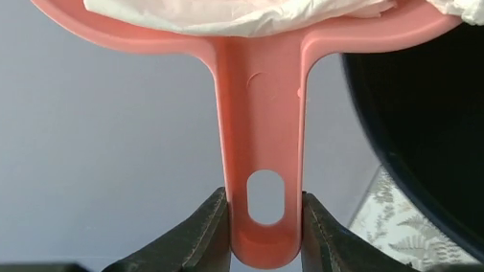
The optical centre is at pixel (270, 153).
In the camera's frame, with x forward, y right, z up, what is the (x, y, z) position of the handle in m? [0.110, -0.003, 0.023]
